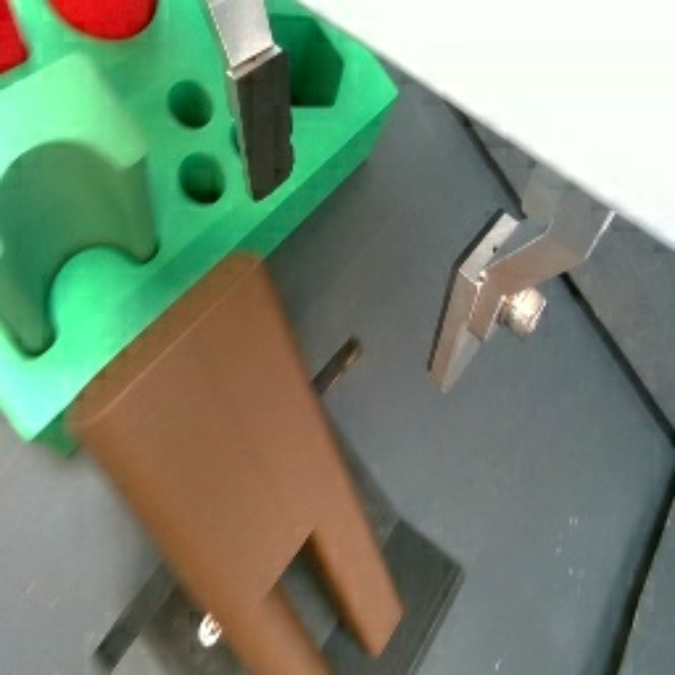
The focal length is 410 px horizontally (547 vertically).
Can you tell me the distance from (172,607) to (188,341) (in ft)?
0.400

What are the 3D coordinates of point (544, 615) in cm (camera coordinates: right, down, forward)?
(13.4, 13.0, 25.4)

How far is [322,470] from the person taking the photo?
0.151 metres

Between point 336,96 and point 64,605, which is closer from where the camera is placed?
point 64,605

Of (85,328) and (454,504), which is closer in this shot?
(85,328)

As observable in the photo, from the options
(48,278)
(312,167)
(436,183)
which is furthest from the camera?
(436,183)

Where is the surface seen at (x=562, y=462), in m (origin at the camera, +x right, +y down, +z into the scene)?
(0.163, 0.066, 0.286)

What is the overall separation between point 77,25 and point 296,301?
0.483 ft

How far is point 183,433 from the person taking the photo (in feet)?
0.379

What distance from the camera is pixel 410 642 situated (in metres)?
0.192

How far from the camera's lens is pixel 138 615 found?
13.2 cm

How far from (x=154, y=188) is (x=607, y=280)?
31.8 centimetres

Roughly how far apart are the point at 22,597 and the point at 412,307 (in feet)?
0.771

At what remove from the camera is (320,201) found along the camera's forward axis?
0.266 meters

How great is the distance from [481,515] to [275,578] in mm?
161

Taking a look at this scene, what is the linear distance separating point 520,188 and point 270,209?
0.217 metres

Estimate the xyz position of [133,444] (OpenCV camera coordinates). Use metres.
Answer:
(-0.052, 0.021, 0.107)

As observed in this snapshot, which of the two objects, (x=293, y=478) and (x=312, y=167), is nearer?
(x=293, y=478)

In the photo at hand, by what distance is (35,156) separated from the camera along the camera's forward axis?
0.127 metres

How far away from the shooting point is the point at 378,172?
0.959 feet

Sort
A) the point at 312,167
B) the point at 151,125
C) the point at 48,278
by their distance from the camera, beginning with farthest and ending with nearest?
the point at 312,167 > the point at 151,125 > the point at 48,278

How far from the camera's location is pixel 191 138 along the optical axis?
0.197 metres

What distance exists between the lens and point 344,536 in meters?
0.163
